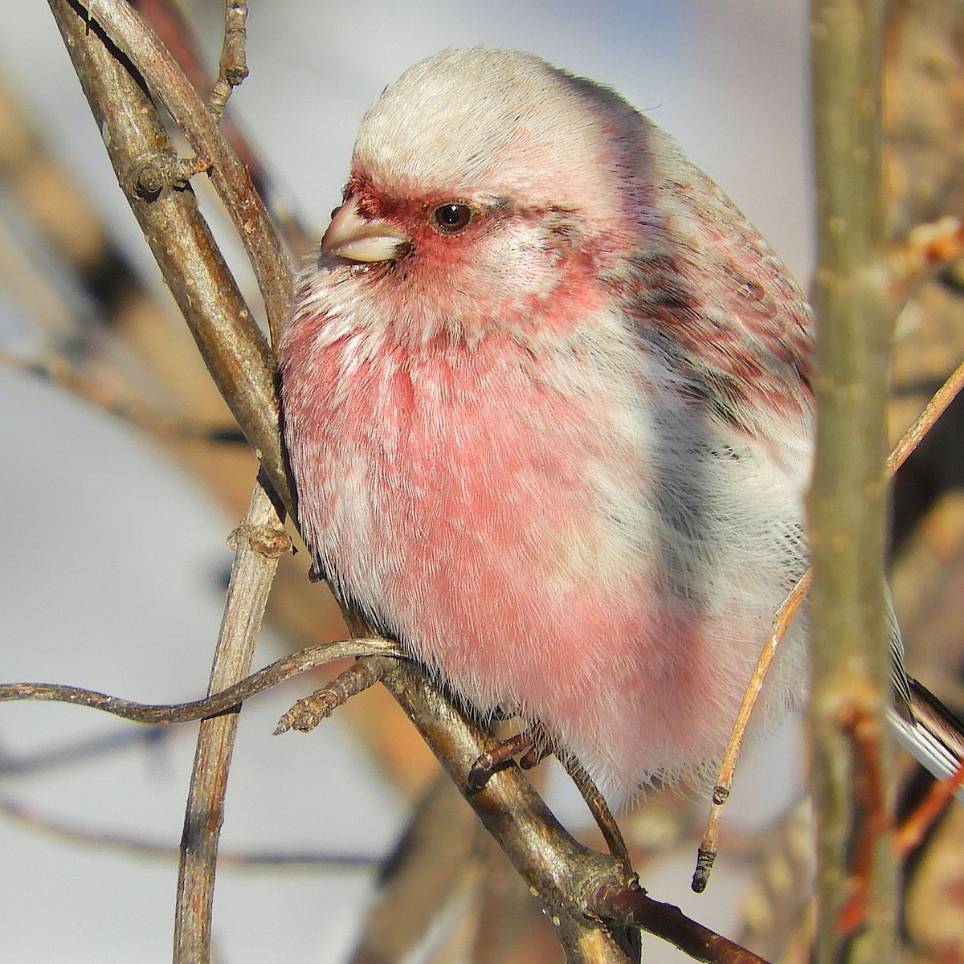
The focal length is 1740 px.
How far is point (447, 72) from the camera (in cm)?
18.7
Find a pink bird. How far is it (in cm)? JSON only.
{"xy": [553, 413], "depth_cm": 18.3}
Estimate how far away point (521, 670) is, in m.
0.190
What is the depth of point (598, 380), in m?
0.185
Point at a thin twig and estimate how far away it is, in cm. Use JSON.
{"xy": [739, 733], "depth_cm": 15.6}
